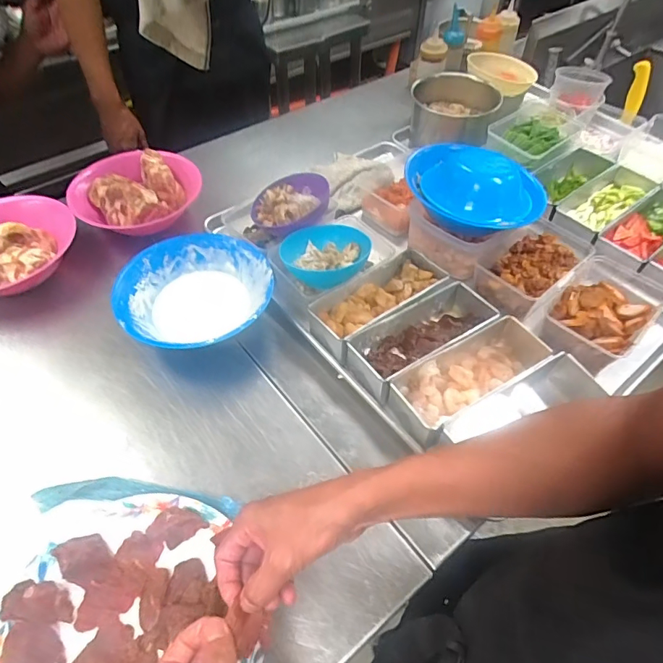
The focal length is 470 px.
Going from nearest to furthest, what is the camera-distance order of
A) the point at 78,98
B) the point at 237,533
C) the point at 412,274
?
1. the point at 237,533
2. the point at 412,274
3. the point at 78,98

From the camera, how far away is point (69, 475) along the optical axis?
0.553 meters

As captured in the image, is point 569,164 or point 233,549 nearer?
point 233,549

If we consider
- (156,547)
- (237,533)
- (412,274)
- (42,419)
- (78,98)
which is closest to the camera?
(237,533)

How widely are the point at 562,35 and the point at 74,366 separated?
131.7cm

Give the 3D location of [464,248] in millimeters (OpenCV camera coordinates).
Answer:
(201, -125, 706)

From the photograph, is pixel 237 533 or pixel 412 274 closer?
pixel 237 533

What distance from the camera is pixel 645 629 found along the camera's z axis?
0.534 ft

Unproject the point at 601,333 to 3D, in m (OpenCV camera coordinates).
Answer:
(0.366, 0.002, 0.633)

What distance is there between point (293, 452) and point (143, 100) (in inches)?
39.42

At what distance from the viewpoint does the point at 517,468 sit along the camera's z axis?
36.8 centimetres

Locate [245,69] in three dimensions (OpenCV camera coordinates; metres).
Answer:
(-0.210, -0.640, 1.142)

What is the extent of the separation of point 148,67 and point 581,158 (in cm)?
96.3

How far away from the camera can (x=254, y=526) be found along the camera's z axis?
391 mm

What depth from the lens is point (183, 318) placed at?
2.866 feet

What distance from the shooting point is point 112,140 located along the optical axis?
1.033m

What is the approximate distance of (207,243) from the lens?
722 millimetres

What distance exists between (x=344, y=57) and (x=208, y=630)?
1807 mm

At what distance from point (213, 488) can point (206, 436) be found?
0.070 meters

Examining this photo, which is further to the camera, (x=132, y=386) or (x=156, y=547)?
(x=132, y=386)

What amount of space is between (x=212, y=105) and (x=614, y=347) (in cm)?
104.8

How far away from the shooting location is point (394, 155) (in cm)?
93.9

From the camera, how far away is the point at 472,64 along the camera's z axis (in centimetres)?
95.8
